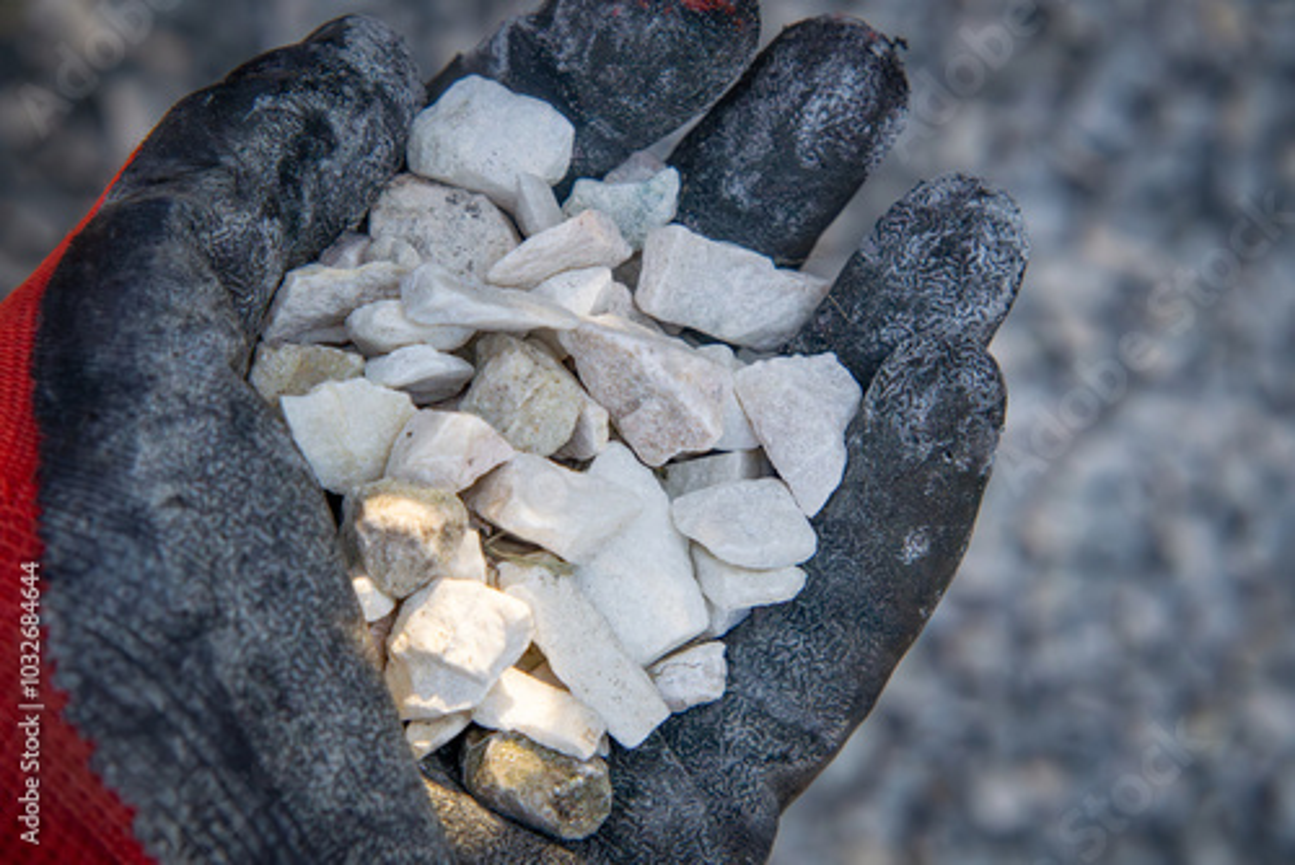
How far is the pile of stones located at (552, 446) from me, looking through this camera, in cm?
Estimated at 20 cm.
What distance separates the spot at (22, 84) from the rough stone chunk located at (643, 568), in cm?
My estimate is 16 cm.
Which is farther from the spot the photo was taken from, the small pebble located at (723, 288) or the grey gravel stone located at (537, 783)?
The small pebble is further away.
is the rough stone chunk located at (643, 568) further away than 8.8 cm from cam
Yes
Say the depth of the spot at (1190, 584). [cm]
About 27 cm.
